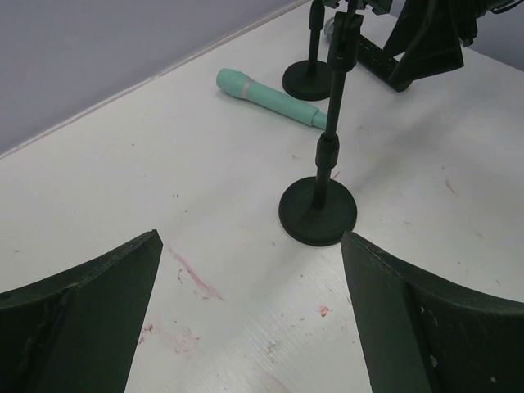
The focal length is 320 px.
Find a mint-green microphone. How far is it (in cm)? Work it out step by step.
Pixel: (232, 81)
Endpoints: (267, 108), (276, 90)
Apparent size = sqrt((276 - 267)^2 + (108 - 90)^2) = 20 px
Actual size: about 3.5 cm
Distance = focal length * actual size / apparent size = 320 * 3.5 / 20 = 56.0 cm
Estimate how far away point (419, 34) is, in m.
0.36
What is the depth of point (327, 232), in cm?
42.8
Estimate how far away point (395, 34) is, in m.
0.44
